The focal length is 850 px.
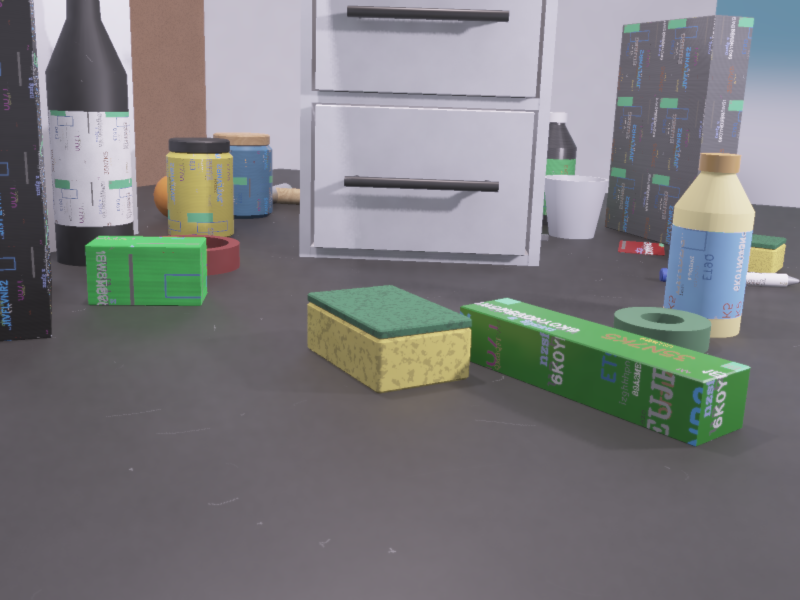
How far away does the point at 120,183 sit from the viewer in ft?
2.78

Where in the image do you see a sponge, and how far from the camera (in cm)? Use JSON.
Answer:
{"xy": [389, 337], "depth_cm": 51.1}

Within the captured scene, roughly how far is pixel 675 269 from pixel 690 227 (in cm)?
3.6

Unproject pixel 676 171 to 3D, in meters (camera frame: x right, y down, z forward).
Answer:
(0.345, -0.160, 1.065)

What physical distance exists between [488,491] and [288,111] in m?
3.52

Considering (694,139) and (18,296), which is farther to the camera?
(694,139)

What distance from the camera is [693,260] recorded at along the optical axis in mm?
660

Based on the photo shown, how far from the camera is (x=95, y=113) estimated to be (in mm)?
816

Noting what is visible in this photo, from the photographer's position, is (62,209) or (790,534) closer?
(790,534)

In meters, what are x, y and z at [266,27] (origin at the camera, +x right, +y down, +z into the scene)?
(-0.563, -1.150, 3.605)

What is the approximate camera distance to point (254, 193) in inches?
46.25

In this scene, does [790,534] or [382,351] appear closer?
[790,534]

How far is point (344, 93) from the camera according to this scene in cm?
89.0

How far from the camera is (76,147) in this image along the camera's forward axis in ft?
2.69

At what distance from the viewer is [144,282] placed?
700mm

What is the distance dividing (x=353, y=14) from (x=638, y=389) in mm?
510

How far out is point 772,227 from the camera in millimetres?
1274

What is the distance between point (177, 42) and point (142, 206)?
2.878 feet
